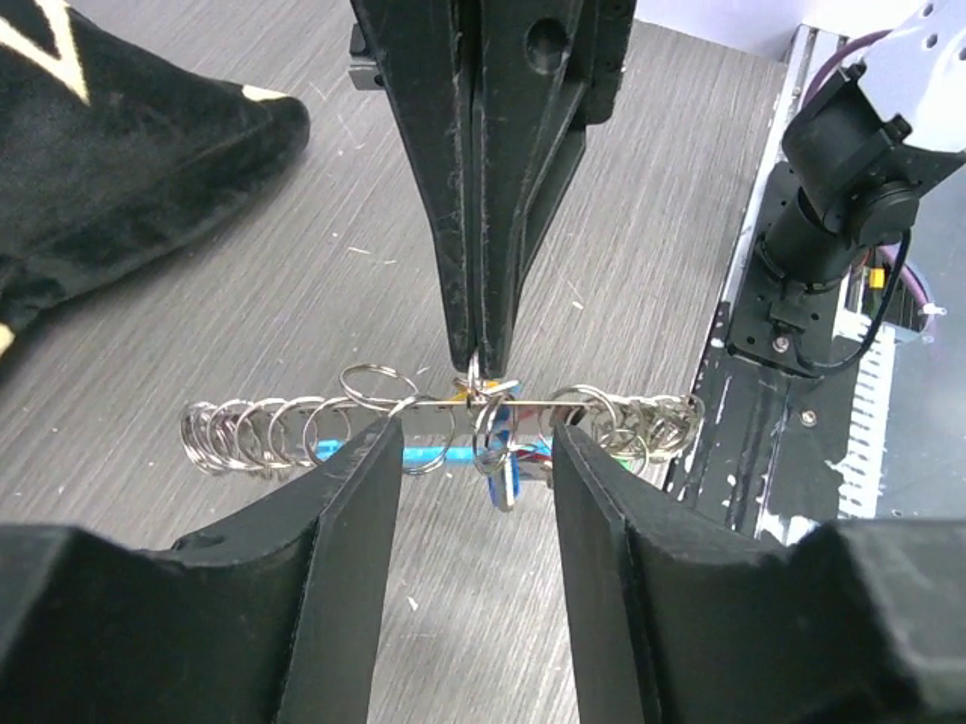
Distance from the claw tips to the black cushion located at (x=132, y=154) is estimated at 337 millimeters.
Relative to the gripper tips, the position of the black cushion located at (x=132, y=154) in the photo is higher.
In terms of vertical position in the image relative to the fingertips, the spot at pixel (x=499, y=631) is further down.
